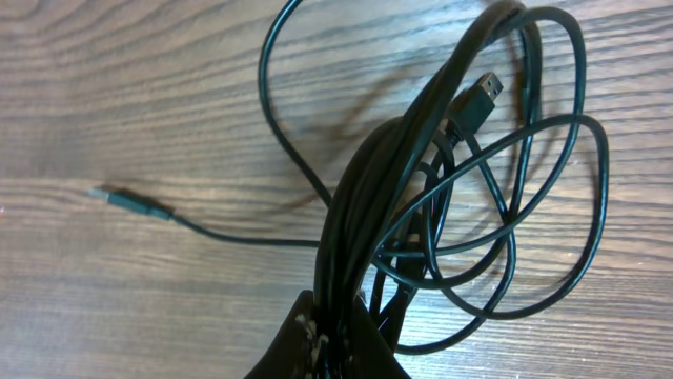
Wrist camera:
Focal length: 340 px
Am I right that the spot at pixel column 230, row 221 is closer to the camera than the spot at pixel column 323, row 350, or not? No.
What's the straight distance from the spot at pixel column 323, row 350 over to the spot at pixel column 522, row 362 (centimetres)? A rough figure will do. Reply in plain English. My estimate is 21 centimetres.
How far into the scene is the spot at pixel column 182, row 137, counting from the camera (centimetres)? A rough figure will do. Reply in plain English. The spot at pixel column 182, row 137 sits about 21 centimetres away.
